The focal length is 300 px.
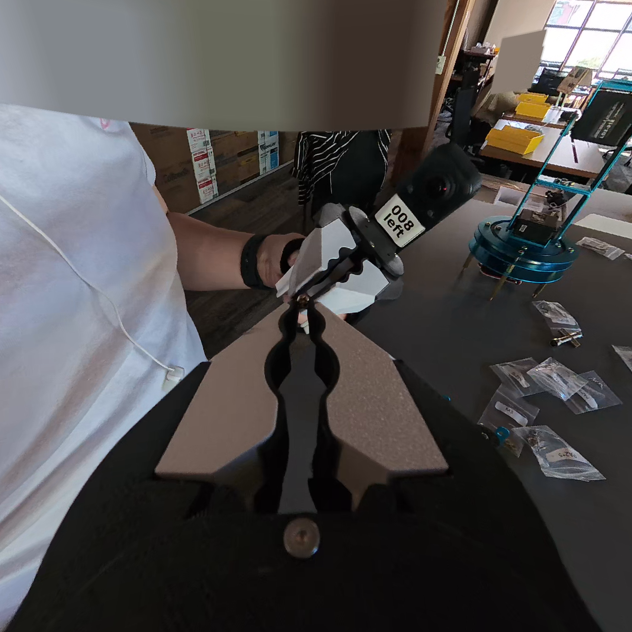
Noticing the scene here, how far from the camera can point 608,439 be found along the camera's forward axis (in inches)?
11.23

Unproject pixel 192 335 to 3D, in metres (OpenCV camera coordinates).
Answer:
(-0.127, 0.020, 0.302)

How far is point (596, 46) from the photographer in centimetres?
510.9

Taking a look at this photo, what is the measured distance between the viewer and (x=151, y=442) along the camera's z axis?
2.68 inches

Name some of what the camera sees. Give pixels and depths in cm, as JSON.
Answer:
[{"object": "dark table", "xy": [452, 339], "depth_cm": 36.4}]

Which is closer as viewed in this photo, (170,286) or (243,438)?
(243,438)

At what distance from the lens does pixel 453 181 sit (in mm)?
228

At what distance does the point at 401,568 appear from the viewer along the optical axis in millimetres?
45

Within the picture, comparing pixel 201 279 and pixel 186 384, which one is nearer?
pixel 186 384

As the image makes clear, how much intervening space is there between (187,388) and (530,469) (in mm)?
302

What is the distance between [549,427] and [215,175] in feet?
10.426

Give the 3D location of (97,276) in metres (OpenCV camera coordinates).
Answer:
(-0.139, -0.025, 0.187)

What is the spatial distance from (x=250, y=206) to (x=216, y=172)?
0.431 meters

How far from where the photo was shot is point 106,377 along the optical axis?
0.627 feet

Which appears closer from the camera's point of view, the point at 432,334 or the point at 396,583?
the point at 396,583

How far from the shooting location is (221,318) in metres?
1.784

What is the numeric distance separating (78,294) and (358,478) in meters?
0.192

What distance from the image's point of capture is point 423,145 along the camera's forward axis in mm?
3305
